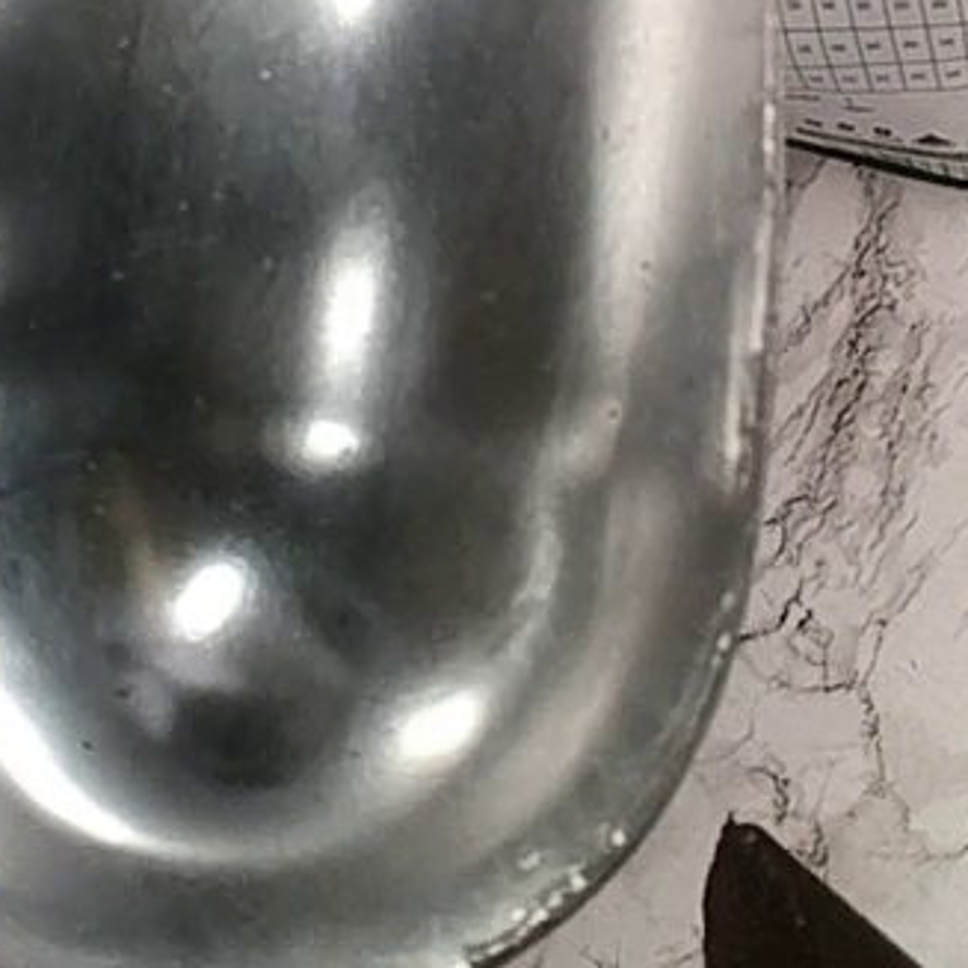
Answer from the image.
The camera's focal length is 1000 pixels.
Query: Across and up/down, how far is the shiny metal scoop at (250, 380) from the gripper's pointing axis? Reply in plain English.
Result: To line the gripper up with the shiny metal scoop at (250, 380) in its own frame, it should move 0.010 meters to the left and 0.053 meters up.
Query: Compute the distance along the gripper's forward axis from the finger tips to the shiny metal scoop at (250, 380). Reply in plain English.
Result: To be level with the shiny metal scoop at (250, 380), the gripper must still advance 0.010 meters.
